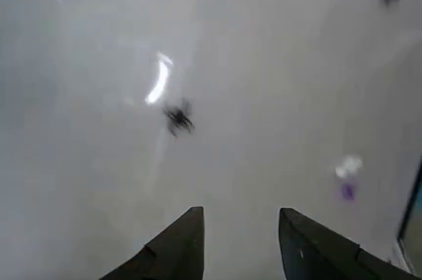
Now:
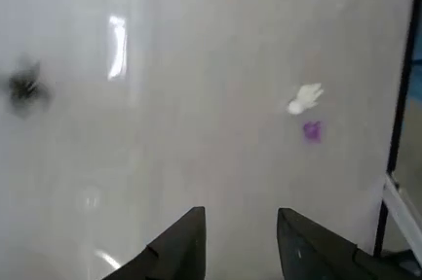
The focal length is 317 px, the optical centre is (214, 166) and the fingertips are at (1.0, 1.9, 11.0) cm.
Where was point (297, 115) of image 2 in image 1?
[339, 178]
